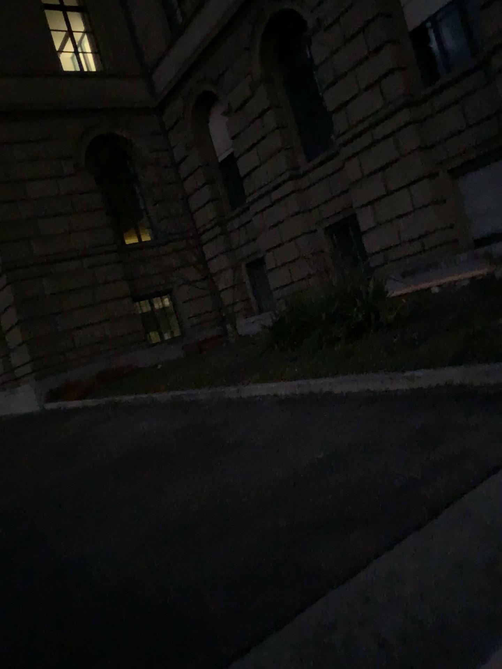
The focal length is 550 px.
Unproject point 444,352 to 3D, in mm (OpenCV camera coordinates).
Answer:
(1551, 203, 4410)

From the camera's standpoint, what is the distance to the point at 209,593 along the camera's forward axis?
77.0 inches

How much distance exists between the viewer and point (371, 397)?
14.5 ft

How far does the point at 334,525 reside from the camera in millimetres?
2223

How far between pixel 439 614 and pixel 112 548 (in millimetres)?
1724

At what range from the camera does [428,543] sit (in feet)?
6.11

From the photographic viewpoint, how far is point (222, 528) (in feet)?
8.38

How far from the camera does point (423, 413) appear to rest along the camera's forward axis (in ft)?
11.5

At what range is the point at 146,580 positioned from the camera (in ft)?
7.31

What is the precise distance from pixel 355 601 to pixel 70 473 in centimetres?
367

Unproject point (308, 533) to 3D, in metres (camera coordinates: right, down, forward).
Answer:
(0.24, 0.83, 2.22)

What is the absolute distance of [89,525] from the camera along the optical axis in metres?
3.20

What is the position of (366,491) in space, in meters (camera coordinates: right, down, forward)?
(0.52, 0.74, 2.49)

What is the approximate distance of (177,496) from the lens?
3.26 meters

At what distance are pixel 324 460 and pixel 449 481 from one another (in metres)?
0.93
